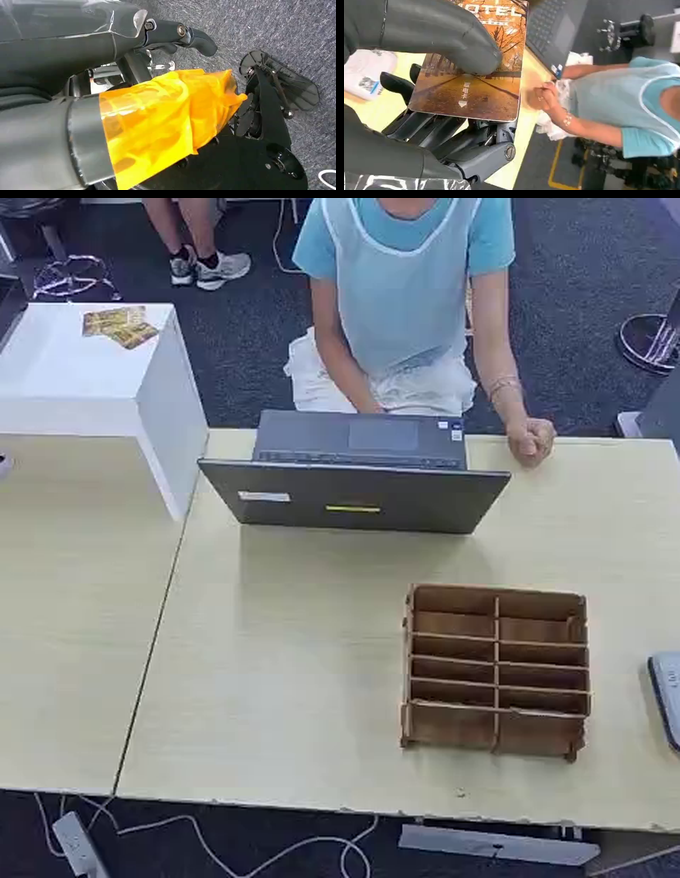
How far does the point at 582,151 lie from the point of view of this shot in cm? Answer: 234.2 cm.
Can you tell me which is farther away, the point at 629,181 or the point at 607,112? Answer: The point at 629,181.
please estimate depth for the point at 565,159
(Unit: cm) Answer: 214.4 cm.
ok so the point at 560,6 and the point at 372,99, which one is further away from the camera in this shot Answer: The point at 560,6.
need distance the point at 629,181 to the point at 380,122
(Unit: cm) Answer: 190.9 cm.
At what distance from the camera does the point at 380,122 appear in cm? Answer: 36.4 cm.
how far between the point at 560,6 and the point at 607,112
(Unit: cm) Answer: 44.5 cm.
